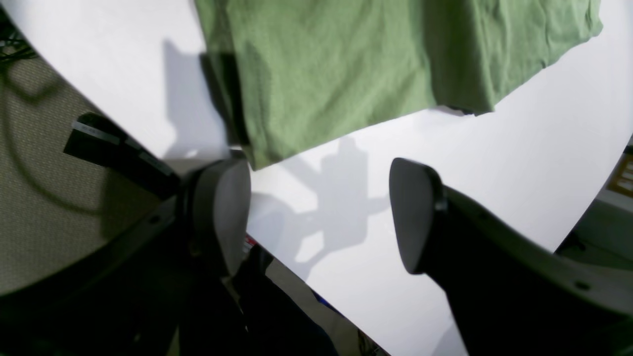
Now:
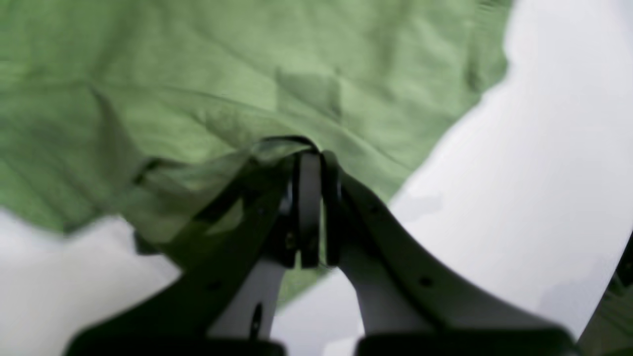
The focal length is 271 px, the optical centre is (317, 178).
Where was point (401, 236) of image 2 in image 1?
on the gripper
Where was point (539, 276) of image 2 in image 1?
[540, 182]
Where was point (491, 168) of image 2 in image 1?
[568, 69]
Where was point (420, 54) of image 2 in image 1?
out of view
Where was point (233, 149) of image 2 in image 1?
out of view
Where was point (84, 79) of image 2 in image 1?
out of view
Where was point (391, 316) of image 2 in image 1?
on the gripper
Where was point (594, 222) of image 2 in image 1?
[575, 160]
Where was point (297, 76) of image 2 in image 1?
out of view
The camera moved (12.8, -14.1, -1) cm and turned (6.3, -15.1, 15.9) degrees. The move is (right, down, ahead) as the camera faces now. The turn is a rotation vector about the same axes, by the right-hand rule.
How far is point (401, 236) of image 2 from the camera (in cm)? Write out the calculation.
Same point in image 1: it moves with the camera, so can't triangulate
Depth by eye ≈ 7.0 cm
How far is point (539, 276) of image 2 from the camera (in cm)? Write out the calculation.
Same point in image 1: (540, 182)
Lens distortion: small
Corrected for the turn = (540, 182) rotated by (-6.3, 15.1, -15.9) degrees = (688, 125)
Parallax in y = 125 - 276 = -151 px
Pixels from centre = 125 - 178 = -53 px
Depth = (focal length × move down - pixels from centre × move ahead) / parallax = (271 × (-14.1) - (-53) × (-1)) / (-151) = (-3821.1 - 53) / (-151) = -3874.1 / (-151) = 25.7 cm
